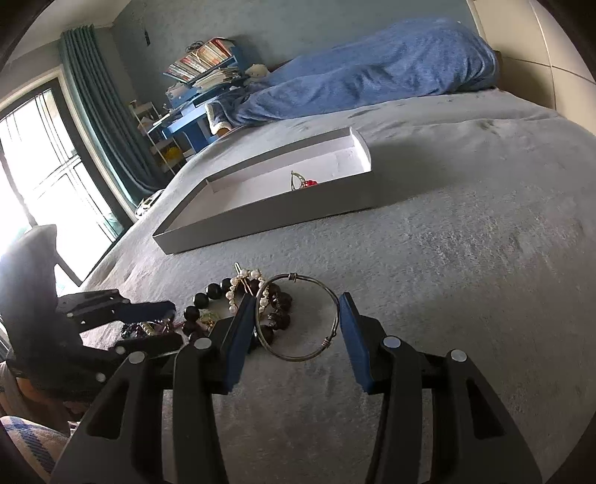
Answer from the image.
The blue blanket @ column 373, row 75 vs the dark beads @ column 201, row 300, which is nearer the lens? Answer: The dark beads.
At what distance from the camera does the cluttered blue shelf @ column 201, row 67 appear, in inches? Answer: 51.1 inches.
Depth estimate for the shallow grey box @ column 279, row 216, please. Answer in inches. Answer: 9.0 inches.
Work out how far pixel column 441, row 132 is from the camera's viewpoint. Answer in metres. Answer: 0.304 metres.
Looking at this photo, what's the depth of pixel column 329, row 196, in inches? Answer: 8.2 inches.
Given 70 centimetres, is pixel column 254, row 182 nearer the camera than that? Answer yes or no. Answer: Yes.
